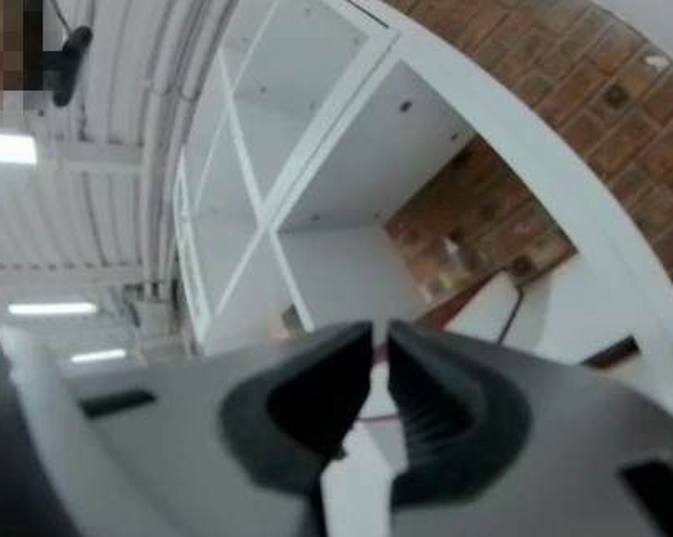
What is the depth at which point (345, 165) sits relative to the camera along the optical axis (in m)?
0.236

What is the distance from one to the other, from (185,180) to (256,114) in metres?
0.382

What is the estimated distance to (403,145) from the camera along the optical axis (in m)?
0.241

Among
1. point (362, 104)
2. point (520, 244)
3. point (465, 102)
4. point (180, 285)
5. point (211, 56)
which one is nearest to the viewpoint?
point (465, 102)

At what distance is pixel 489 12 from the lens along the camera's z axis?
24.0 centimetres

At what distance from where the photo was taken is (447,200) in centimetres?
40.5

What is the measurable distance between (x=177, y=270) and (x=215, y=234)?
1654 millimetres

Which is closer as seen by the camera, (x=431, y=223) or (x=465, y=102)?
(x=465, y=102)

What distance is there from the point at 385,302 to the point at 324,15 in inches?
18.67

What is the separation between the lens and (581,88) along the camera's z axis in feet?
0.635

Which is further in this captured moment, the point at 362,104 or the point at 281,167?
the point at 281,167

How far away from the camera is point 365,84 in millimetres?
162

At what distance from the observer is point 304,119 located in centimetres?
45.9

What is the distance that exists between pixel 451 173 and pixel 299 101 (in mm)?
338

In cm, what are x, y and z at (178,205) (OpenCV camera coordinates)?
(-52.5, -18.4, 75.3)

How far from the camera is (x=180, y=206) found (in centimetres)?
74.1

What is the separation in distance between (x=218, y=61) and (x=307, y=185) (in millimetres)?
544

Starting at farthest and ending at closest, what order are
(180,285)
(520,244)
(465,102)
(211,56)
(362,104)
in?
(180,285) > (211,56) > (520,244) > (362,104) > (465,102)

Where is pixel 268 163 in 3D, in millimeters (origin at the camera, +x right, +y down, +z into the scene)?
(-107, -152, 347)

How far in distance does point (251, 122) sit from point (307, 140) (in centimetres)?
22.1

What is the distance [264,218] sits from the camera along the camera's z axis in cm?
30.8

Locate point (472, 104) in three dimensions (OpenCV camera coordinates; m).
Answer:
(0.079, -0.094, 0.110)
